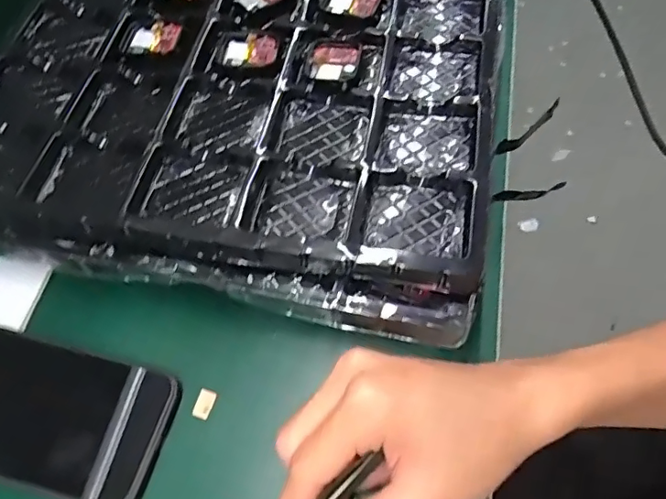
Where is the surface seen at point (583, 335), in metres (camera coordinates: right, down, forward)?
(0.568, 0.195, 1.246)

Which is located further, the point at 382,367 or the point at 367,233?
the point at 367,233

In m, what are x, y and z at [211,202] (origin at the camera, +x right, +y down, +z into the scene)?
(-0.072, -0.028, 0.329)

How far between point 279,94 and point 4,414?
0.268m

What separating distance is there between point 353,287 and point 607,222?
40.34 inches

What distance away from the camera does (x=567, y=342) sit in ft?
4.134

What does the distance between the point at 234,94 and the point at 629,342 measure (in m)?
0.302

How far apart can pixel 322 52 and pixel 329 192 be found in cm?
11.7

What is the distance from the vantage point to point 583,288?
4.017ft

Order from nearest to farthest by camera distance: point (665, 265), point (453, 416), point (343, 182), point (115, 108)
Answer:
point (453, 416), point (343, 182), point (115, 108), point (665, 265)

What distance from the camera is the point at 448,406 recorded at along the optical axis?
10.23 inches

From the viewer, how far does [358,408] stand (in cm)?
24.8

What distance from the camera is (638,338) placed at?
0.349 m

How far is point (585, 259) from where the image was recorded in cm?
119.9

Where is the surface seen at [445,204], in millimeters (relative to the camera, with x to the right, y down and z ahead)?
(67, -27, 326)

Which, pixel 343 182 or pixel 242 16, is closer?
pixel 343 182

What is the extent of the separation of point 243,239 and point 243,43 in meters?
0.171

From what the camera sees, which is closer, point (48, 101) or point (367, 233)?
point (367, 233)

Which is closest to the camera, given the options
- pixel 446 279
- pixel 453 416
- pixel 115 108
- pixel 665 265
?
pixel 453 416

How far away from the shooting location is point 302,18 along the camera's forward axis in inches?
16.08

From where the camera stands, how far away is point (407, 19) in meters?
0.405

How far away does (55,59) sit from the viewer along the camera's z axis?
39.9cm

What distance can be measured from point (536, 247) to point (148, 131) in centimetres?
102.1
